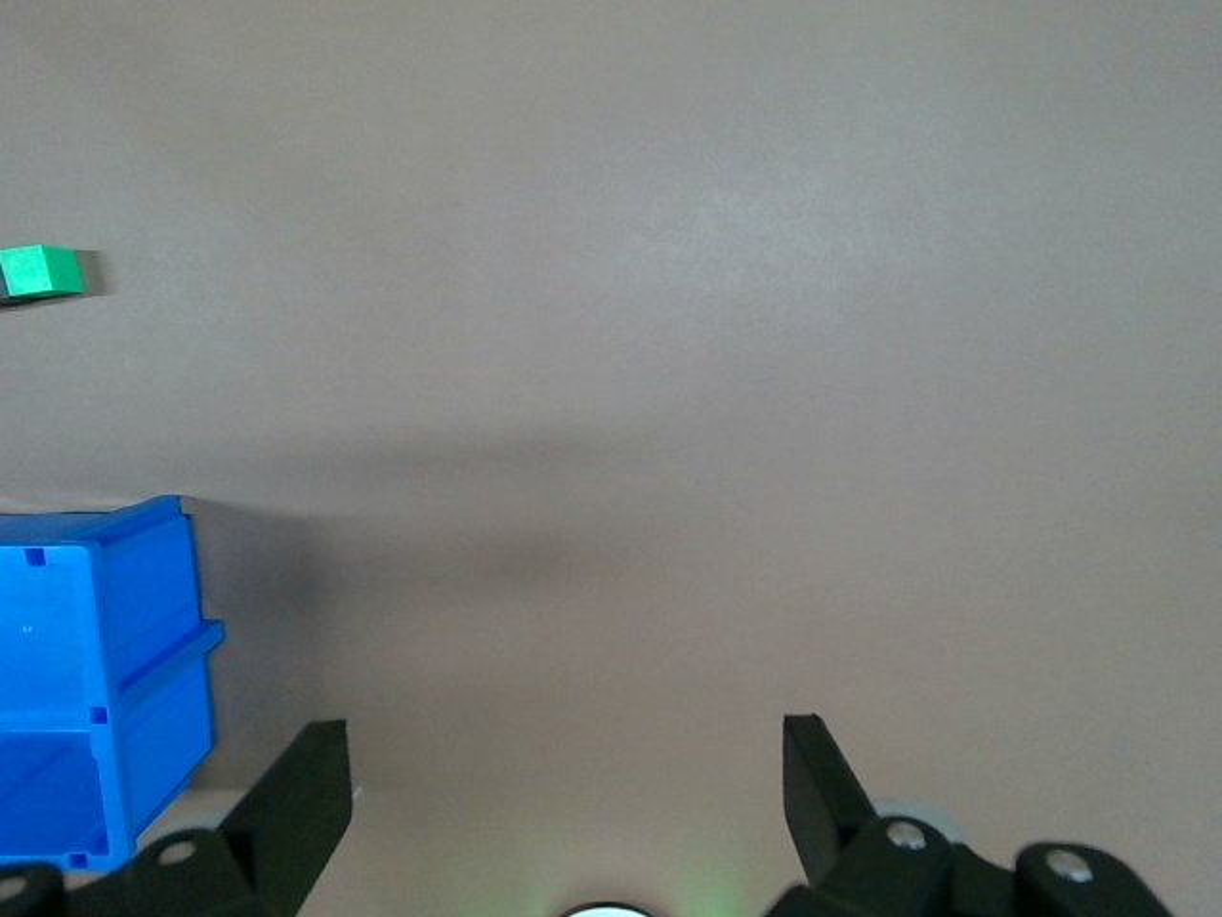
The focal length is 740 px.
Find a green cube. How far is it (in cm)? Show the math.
Pixel: (41, 272)
Edges: (42, 245), (42, 297)
Apparent span = 297 − 245 = 52 px
Physical span ≈ 3.9 cm
Depth = focal length × physical span ÷ apparent span = 740 × 3.9 ÷ 52 = 55.5 cm
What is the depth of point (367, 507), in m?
0.637
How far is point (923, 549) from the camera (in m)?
0.625
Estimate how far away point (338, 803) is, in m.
0.146
